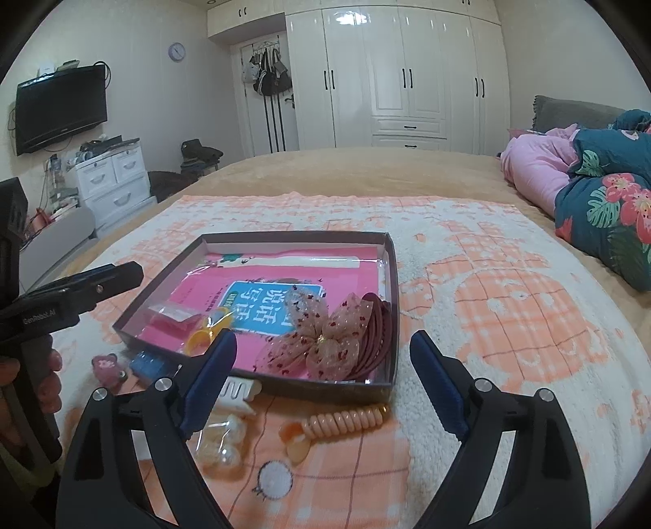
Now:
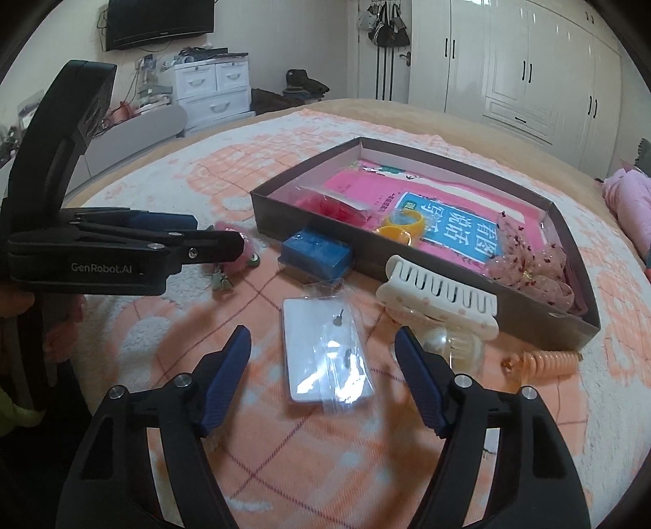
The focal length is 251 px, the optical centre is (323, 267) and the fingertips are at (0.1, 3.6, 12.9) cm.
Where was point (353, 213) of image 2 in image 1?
[178, 325]
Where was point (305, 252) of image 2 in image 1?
[140, 369]
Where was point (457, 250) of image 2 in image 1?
[262, 331]
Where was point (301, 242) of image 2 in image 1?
[140, 361]
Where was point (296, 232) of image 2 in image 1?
[141, 351]
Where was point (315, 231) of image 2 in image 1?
[149, 351]
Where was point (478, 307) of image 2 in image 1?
[231, 394]
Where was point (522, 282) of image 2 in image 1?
[308, 352]
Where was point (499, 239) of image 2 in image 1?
[289, 315]
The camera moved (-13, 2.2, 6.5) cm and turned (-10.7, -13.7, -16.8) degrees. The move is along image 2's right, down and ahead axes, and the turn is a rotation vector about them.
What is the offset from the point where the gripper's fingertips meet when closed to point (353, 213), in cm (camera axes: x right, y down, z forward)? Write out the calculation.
Same point in image 1: (178, 325)
Lens distortion: too large to triangulate
Depth ≈ 21.2 cm
Right of the camera ≈ 2.6 cm
Down from the camera ≈ -4.7 cm
Offset = (right, down, depth) - fingertips = (2.6, -4.7, 21.2) - (0.1, 3.6, 12.9) = (2.5, -8.3, 8.3) cm
Would closing now pinch that exact spot? no
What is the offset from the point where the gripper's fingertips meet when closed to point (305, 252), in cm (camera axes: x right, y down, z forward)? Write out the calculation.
Same point in image 1: (140, 369)
Lens distortion: too large to triangulate
Depth ≈ 15.9 cm
Right of the camera = (x - centre x) * depth / focal length = (305 - 323) * 15.9 / 251 = -1.1 cm
Down from the camera = (y - centre y) * depth / focal length = (252 - 267) * 15.9 / 251 = -1.0 cm
Offset = (right, down, depth) - fingertips = (-1.1, -1.0, 15.9) - (0.1, 3.6, 12.9) = (-1.2, -4.6, 3.0) cm
Would closing now pinch that exact spot? no
